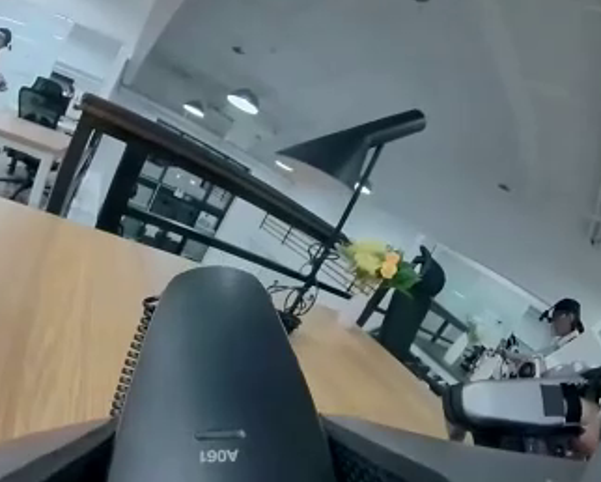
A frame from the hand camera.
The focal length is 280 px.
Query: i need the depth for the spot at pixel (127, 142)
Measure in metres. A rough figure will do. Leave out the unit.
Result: 0.59
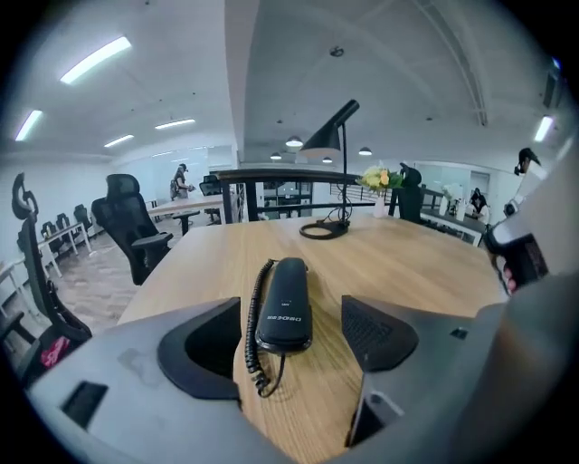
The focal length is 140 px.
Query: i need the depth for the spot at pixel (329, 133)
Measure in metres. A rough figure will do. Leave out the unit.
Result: 0.39
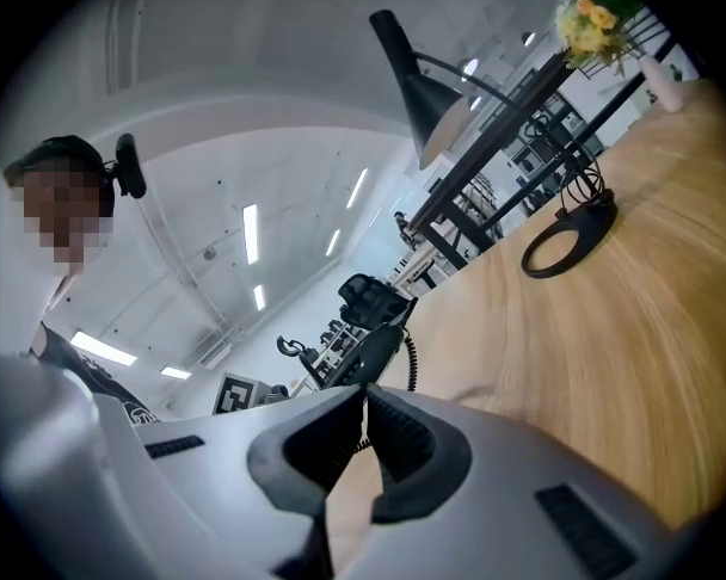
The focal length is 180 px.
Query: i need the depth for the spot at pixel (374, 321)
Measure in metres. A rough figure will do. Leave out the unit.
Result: 1.29
